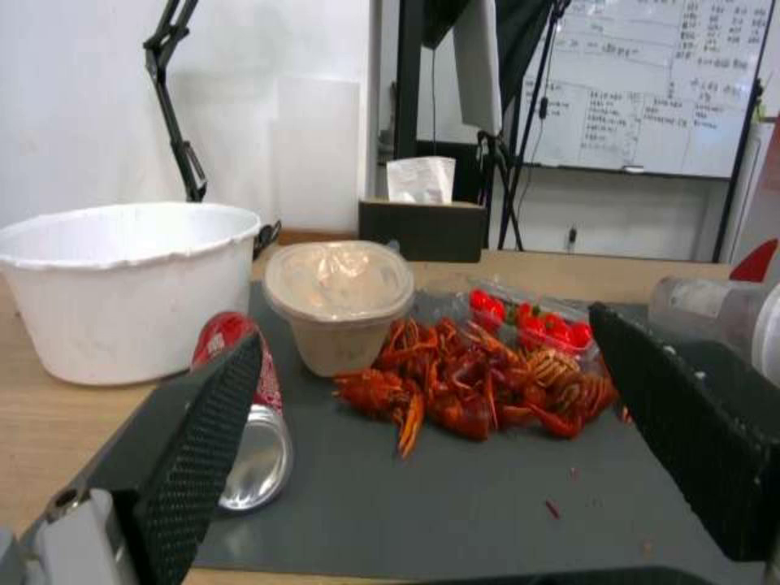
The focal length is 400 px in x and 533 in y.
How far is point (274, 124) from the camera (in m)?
0.773
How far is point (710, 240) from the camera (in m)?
2.876
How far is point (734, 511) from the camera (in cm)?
7.2
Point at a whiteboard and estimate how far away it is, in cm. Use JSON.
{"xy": [649, 89], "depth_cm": 238.9}
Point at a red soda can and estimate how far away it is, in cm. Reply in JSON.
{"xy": [262, 459], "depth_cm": 23.7}
